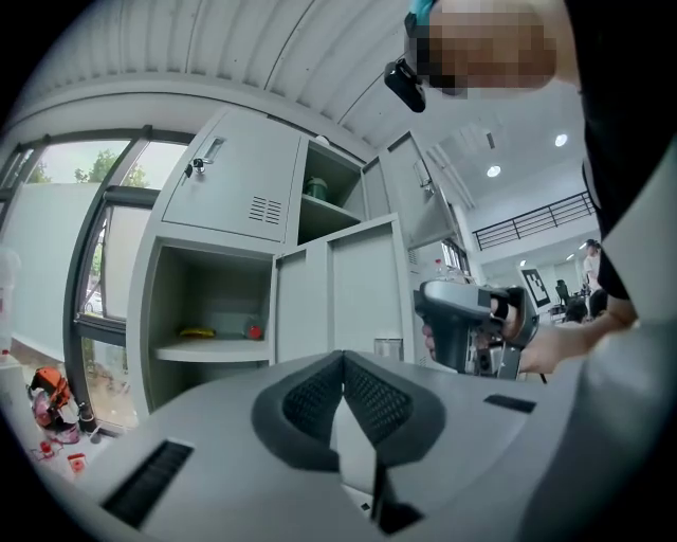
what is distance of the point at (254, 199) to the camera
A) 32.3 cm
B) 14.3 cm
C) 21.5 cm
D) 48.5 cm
A
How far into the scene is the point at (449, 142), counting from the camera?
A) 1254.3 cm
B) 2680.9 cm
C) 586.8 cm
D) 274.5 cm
D
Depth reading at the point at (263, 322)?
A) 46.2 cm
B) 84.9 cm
A
